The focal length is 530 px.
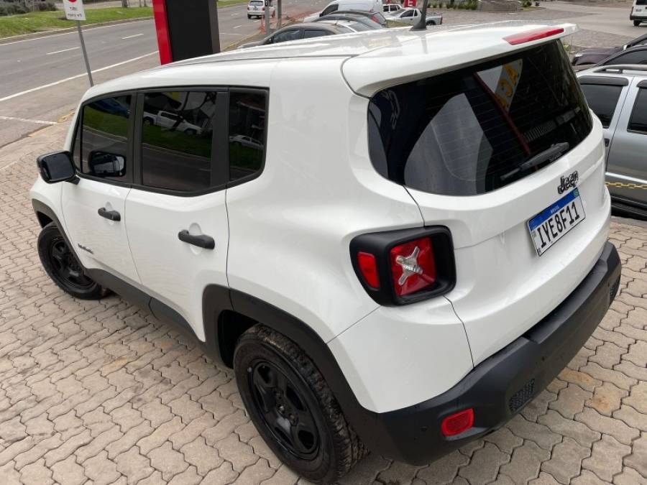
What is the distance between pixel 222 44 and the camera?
25625 millimetres

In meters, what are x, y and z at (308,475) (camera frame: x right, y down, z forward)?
(-0.06, 1.03, 2.33)

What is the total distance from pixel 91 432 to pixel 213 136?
173 centimetres

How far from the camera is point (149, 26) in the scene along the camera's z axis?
109ft

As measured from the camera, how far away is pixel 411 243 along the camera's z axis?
173 cm

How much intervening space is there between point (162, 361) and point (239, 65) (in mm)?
2021

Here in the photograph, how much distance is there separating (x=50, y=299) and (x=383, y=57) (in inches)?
142

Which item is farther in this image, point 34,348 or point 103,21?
point 103,21

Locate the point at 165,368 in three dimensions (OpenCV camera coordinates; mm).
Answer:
(-988, 793, 3316)

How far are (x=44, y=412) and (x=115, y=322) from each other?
0.95 metres

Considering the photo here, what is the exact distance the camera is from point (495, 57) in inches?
76.7

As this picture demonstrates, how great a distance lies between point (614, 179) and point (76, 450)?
5014mm

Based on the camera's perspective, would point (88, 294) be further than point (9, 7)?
No

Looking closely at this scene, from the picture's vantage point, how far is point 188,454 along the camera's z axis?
104 inches

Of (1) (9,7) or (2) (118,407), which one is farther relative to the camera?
(1) (9,7)

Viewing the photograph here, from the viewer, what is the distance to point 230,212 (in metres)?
2.22

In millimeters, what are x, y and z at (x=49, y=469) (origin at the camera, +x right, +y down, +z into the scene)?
(-1354, 1121, 2613)

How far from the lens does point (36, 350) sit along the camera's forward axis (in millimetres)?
3611

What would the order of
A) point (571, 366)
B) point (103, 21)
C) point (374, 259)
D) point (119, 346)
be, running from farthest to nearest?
point (103, 21) → point (119, 346) → point (571, 366) → point (374, 259)

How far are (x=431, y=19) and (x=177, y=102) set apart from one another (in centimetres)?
2339

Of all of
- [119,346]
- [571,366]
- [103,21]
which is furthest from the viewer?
[103,21]

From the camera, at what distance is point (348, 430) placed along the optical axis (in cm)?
207

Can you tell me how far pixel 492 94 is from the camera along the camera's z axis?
6.37 ft
